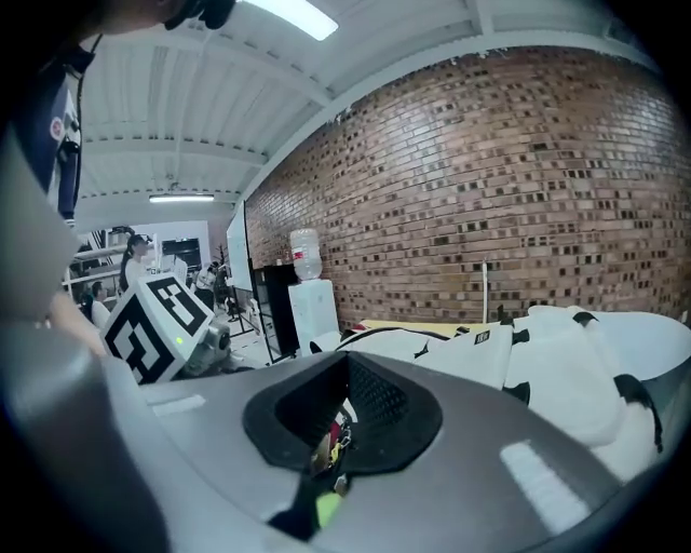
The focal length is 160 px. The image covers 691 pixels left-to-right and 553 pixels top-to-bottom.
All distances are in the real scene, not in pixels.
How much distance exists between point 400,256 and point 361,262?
34.3 centimetres

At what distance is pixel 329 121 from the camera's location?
129.3 centimetres

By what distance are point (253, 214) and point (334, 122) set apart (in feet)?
7.20

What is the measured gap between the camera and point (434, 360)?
9.83 inches

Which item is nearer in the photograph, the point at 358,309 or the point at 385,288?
the point at 385,288

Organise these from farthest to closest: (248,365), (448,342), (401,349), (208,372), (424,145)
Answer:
(424,145), (401,349), (448,342), (248,365), (208,372)

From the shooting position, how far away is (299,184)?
5.598ft

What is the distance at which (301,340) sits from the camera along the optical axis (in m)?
1.42

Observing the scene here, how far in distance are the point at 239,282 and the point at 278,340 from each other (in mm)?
859

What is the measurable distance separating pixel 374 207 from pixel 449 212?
1.779 feet

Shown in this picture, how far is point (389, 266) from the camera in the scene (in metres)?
1.19

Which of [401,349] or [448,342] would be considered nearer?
[448,342]

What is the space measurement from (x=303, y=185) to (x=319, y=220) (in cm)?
50.2

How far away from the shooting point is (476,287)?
837 millimetres

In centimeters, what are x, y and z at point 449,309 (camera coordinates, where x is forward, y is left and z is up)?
(95.6, -65.6, -24.3)

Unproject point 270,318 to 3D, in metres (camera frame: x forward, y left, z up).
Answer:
(1.697, 0.884, -0.515)

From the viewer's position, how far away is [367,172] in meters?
1.16

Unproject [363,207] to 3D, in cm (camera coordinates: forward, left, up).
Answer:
(124.6, -11.2, 51.2)

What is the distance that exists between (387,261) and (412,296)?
1.030ft

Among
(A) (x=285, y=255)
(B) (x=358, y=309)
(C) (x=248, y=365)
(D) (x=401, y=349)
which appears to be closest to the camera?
(C) (x=248, y=365)

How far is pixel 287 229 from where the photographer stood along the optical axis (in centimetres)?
198.1

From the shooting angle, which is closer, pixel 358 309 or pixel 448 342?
pixel 448 342

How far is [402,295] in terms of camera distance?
1.16 m
